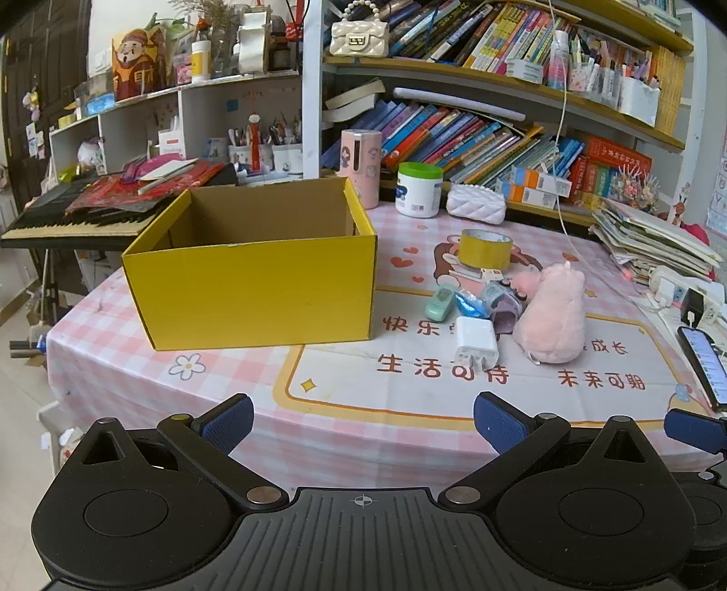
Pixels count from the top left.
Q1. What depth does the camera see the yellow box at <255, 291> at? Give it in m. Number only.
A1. 0.305

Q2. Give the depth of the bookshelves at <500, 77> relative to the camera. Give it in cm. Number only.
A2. 55.6

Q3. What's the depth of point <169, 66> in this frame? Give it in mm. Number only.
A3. 702

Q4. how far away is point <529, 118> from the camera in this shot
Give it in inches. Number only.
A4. 27.1

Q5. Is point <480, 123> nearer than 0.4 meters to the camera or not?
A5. No.

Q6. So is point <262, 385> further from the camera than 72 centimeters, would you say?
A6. No.

